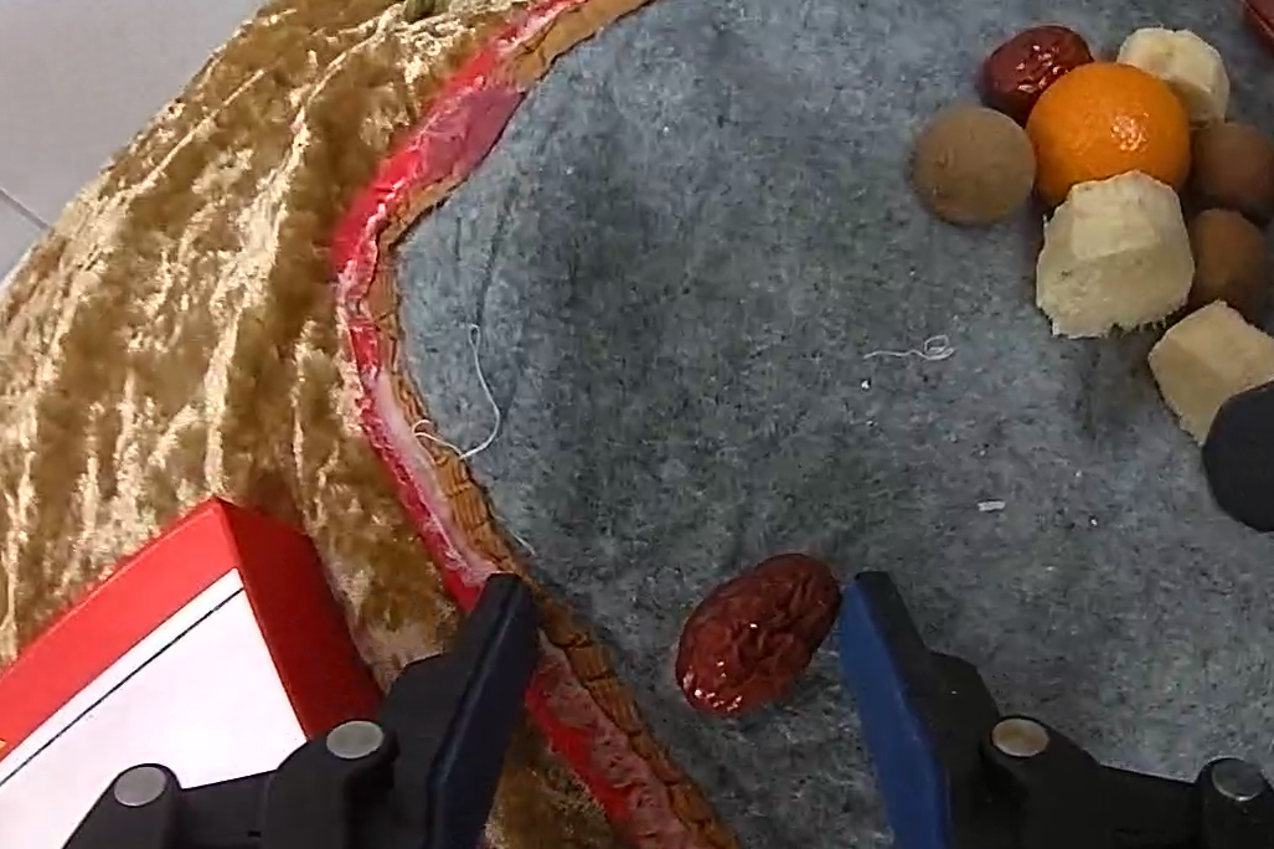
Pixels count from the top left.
As for the wrinkled dark red date at column 754, row 633 and the brown patterned cloth, the farther away is the brown patterned cloth.
The brown patterned cloth at column 161, row 359 and the wrinkled dark red date at column 754, row 633 sit about 164 millimeters from each other.
The physical length of the wrinkled dark red date at column 754, row 633 comes to roughly 30 millimeters.
